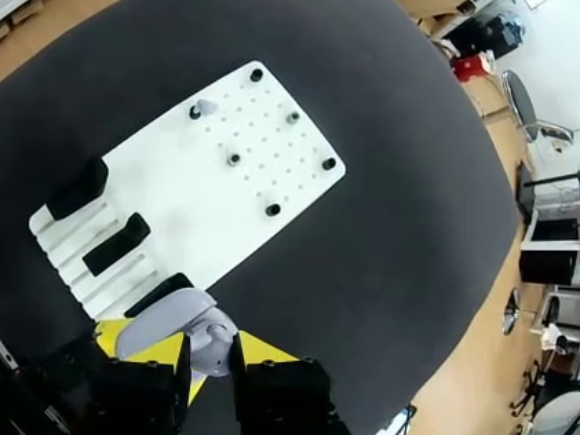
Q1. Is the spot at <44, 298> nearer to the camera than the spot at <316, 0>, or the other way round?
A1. the spot at <44, 298>

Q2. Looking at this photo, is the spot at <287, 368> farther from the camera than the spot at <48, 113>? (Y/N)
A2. N

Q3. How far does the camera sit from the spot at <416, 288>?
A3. about 353 mm

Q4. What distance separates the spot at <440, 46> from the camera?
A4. about 1441 mm

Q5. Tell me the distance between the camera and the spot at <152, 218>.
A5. about 239 mm

